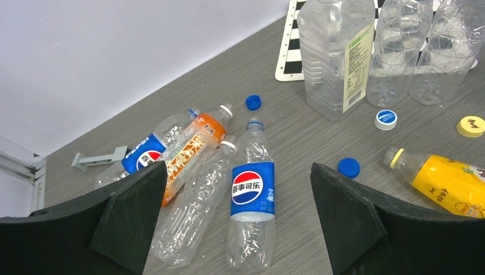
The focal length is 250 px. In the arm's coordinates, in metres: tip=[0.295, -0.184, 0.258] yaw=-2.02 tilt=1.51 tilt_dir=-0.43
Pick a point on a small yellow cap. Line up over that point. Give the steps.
Small yellow cap: at (470, 127)
Going straight down, the gripper lands at: (290, 252)
Error right in the image ≈ 0.272 m
Error up in the image ≈ 0.141 m
Image right, in the arm's axes = (cos(yaw), sin(yaw)) = (cos(-2.02), sin(-2.02)) = (-0.434, -0.901)
Image up, in the arm's axes = (-sin(yaw), cos(yaw)) = (0.901, -0.434)
Move = error right * image right + error up * image up = 0.272 * (-0.434, -0.901) + 0.141 * (0.901, -0.434) = (0.009, -0.306) m
Goal = tip + move = (0.295, -0.184) + (0.009, -0.306) = (0.304, -0.490) m
Distance to move = sqrt(0.009^2 + (-0.306)^2) = 0.306 m
Lined up before the move (within 0.02 m)? 0.306 >= 0.02, so no
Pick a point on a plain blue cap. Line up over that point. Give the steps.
Plain blue cap: at (349, 166)
Going straight down, the gripper lands at: (290, 252)
Error right in the image ≈ 0.102 m
Error up in the image ≈ 0.107 m
Image right, in the arm's axes = (cos(yaw), sin(yaw)) = (cos(-2.02), sin(-2.02)) = (-0.434, -0.901)
Image up, in the arm's axes = (-sin(yaw), cos(yaw)) = (0.901, -0.434)
Move = error right * image right + error up * image up = 0.102 * (-0.434, -0.901) + 0.107 * (0.901, -0.434) = (0.052, -0.138) m
Goal = tip + move = (0.295, -0.184) + (0.052, -0.138) = (0.347, -0.322) m
Distance to move = sqrt(0.052^2 + (-0.138)^2) = 0.147 m
Lined up before the move (within 0.02 m)? 0.147 >= 0.02, so no
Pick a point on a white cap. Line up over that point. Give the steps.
White cap: at (386, 117)
Going straight down, the gripper lands at: (290, 252)
Error right in the image ≈ 0.175 m
Error up in the image ≈ 0.179 m
Image right, in the arm's axes = (cos(yaw), sin(yaw)) = (cos(-2.02), sin(-2.02)) = (-0.434, -0.901)
Image up, in the arm's axes = (-sin(yaw), cos(yaw)) = (0.901, -0.434)
Move = error right * image right + error up * image up = 0.175 * (-0.434, -0.901) + 0.179 * (0.901, -0.434) = (0.085, -0.235) m
Goal = tip + move = (0.295, -0.184) + (0.085, -0.235) = (0.380, -0.419) m
Distance to move = sqrt(0.085^2 + (-0.235)^2) = 0.250 m
Lined up before the move (within 0.02 m)? 0.250 >= 0.02, so no
